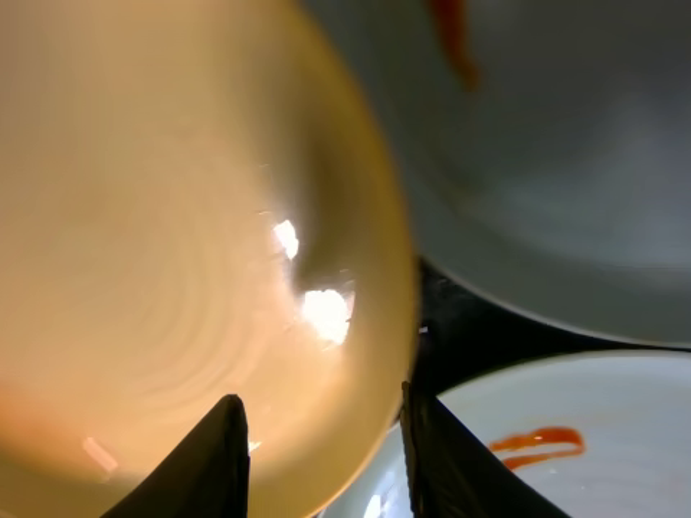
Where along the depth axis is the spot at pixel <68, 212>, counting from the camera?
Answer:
about 13.0cm
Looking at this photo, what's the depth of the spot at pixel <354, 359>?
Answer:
about 13.1cm
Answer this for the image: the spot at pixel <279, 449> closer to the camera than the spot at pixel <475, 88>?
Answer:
no
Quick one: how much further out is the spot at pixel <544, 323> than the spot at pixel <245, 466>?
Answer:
about 3.7cm
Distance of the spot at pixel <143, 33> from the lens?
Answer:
about 11.0cm
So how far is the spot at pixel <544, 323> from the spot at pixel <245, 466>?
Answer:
about 8.6cm
